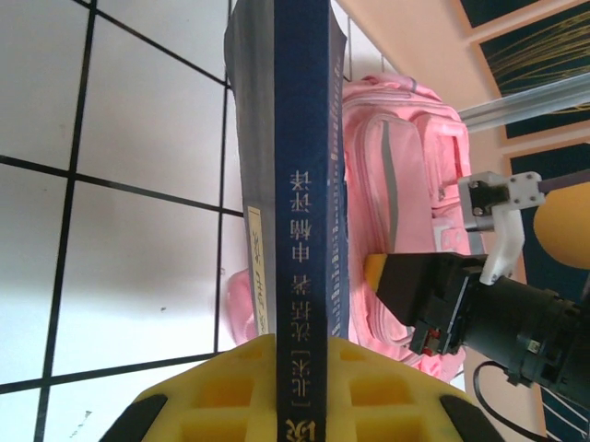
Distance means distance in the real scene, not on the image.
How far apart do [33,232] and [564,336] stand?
0.294 meters

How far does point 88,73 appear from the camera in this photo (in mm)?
200

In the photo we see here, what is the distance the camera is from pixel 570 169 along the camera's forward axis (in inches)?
27.50

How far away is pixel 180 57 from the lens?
0.822 feet

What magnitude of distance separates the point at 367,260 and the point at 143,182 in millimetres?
189

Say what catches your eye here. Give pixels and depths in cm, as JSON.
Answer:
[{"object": "book", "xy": [304, 184], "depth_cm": 5.5}]

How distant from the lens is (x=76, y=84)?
0.635 ft

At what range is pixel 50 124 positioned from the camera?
182 mm

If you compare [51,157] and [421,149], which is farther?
[421,149]

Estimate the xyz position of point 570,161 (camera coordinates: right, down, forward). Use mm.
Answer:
(537, -120, 700)

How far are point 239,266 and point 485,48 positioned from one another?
58.6 centimetres

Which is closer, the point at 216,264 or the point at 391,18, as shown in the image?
the point at 216,264

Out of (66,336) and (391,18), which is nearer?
(66,336)

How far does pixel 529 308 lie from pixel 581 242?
0.586 metres

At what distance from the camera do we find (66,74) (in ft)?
0.626

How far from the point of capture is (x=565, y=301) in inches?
8.89

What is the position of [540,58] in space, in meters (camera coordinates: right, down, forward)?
(0.431, -0.288, 0.629)

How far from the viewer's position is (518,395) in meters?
0.681
